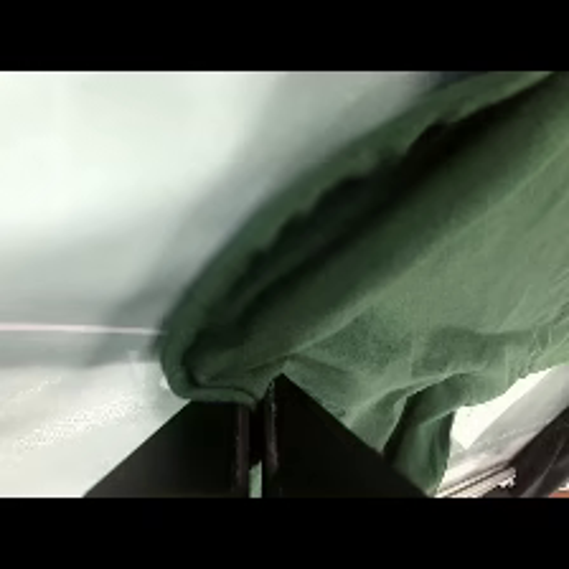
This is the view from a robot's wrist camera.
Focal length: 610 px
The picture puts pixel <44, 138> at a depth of 9.7 centimetres.
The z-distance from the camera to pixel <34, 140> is 9.7 centimetres.
